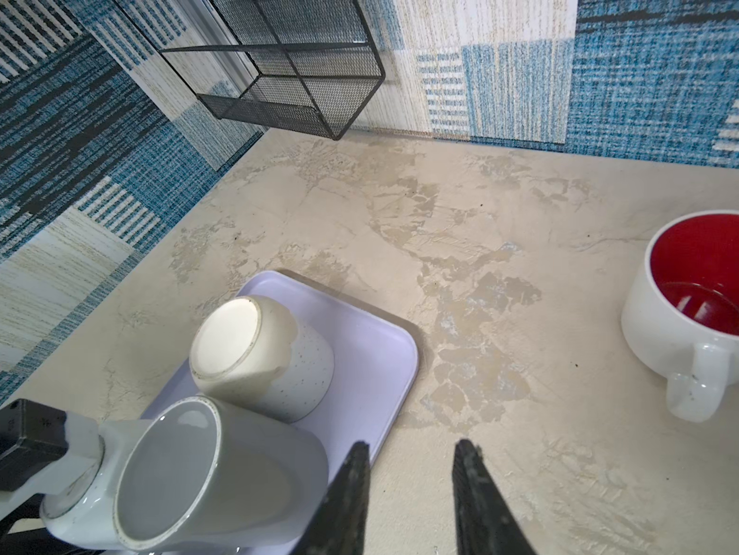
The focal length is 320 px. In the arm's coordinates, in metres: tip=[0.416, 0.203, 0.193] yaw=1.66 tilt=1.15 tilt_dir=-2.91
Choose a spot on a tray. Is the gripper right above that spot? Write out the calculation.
Tray: pixel (374, 346)
Spot straight below the gripper: (481, 510)
Error right in the image ~ -0.087 m
Error up in the image ~ 0.129 m
Image right, in the arm's axes = (cos(yaw), sin(yaw)) = (cos(1.66), sin(1.66)) = (-0.089, 0.996)
Image up, in the arm's axes = (-sin(yaw), cos(yaw)) = (-0.996, -0.089)
Move = error right * image right + error up * image up = -0.087 * (-0.089, 0.996) + 0.129 * (-0.996, -0.089) = (-0.121, -0.098) m
Goal = tip + move = (0.416, 0.203) + (-0.121, -0.098) = (0.295, 0.105) m
Distance to move = sqrt((-0.121)**2 + (-0.098)**2) = 0.156 m
Lined up (within 0.02 m)? 0.156 >= 0.02, so no
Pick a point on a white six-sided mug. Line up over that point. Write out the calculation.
White six-sided mug: pixel (736, 289)
Spot straight below the gripper: (481, 510)
Error right in the image ~ 0.203 m
Error up in the image ~ 0.117 m
Image right, in the arm's axes = (cos(yaw), sin(yaw)) = (cos(1.66), sin(1.66)) = (-0.089, 0.996)
Image up, in the arm's axes = (-sin(yaw), cos(yaw)) = (-0.996, -0.089)
Move = error right * image right + error up * image up = 0.203 * (-0.089, 0.996) + 0.117 * (-0.996, -0.089) = (-0.135, 0.192) m
Goal = tip + move = (0.416, 0.203) + (-0.135, 0.192) = (0.281, 0.395) m
Distance to move = sqrt((-0.135)**2 + 0.192**2) = 0.235 m
Already lined up (within 0.02 m)? 0.235 >= 0.02, so no
